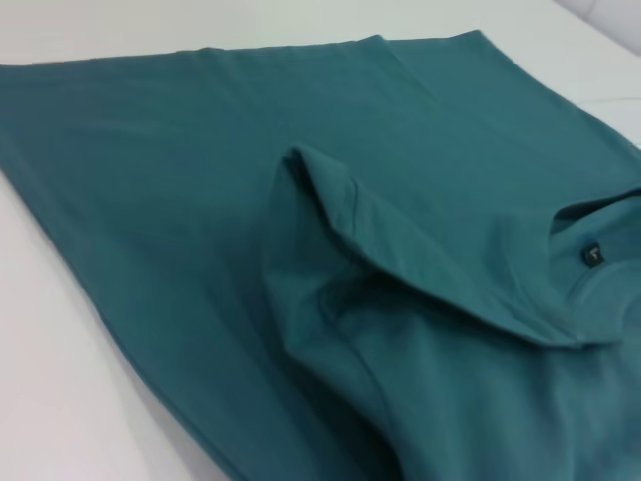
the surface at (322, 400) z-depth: 27.0cm
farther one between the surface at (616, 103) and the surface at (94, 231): The surface at (616, 103)
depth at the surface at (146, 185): 33.9cm
